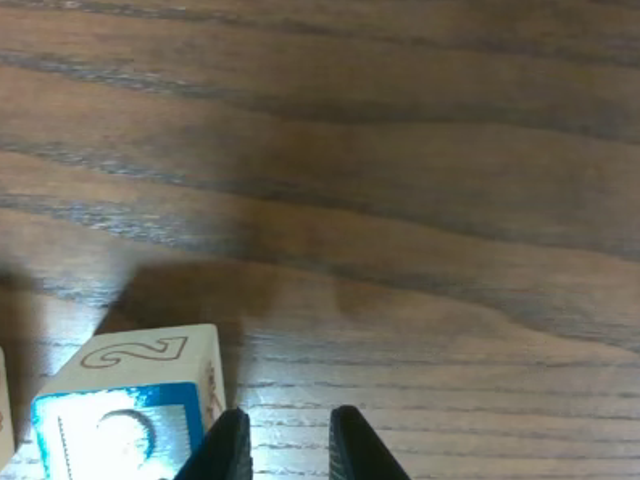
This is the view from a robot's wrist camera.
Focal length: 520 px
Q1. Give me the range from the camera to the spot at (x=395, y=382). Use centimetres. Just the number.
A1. 12.4

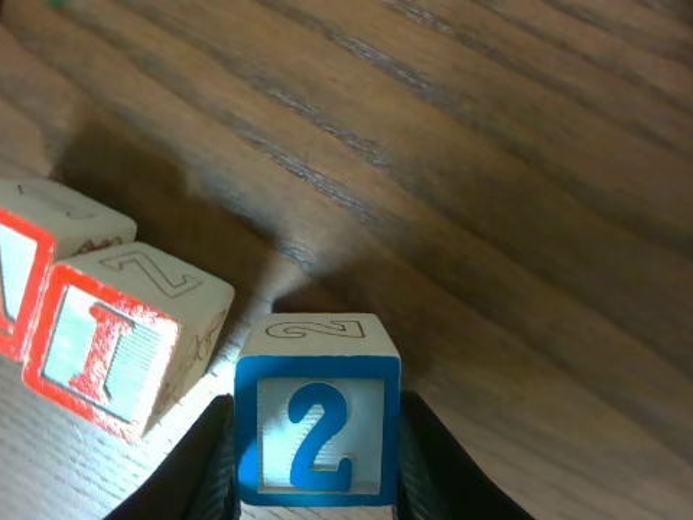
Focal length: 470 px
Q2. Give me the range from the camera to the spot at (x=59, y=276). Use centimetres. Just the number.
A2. 8.8

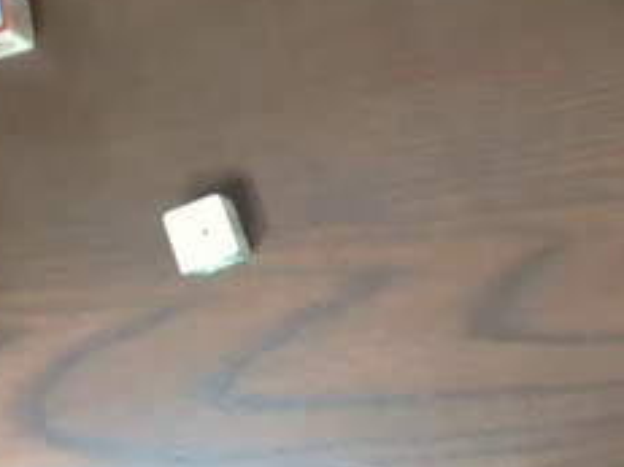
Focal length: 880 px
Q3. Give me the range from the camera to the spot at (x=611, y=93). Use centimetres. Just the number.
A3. 43.2

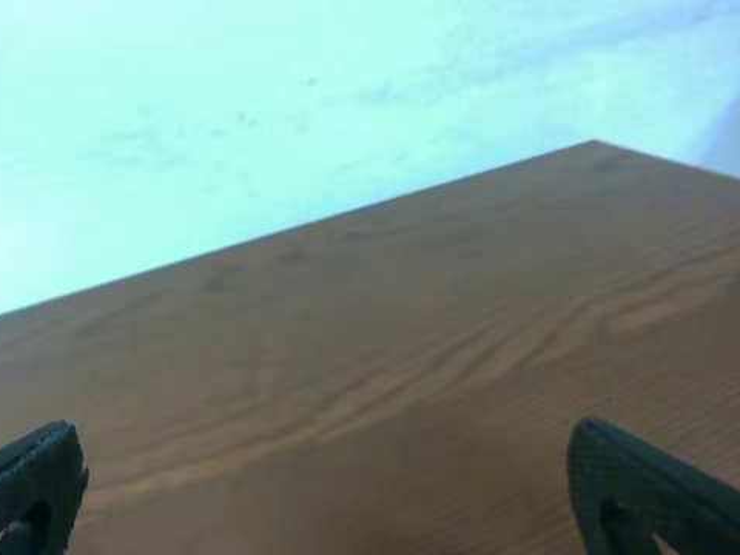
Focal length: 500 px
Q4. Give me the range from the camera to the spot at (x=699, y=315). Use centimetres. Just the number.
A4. 38.2

